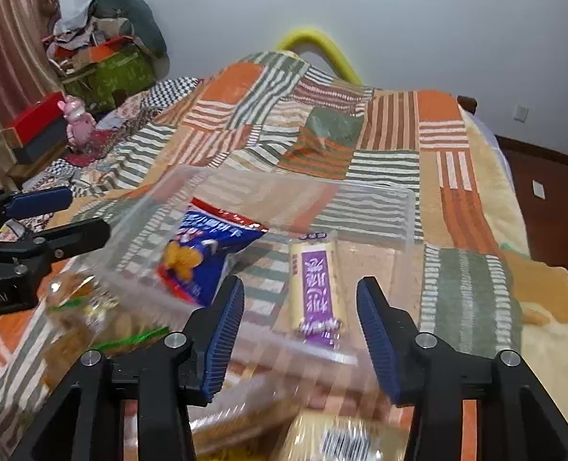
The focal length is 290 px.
Please report how much more distance separates the camera from the purple-label stick at pixel x=316, y=284 than from the pale barcode packet at pixel x=340, y=455. I need it in meters.
0.104
Please report how much more distance separates the camera from the blue packet at pixel x=207, y=250 than from pixel x=211, y=430. I need it in meters.
0.112
Please report how much more distance separates the camera from pixel x=326, y=93 than from pixel x=393, y=422. I need it in meters.
0.528
Please report how much more distance separates the camera from pixel x=95, y=132 than from pixel x=280, y=404. I need it in meters.
0.753
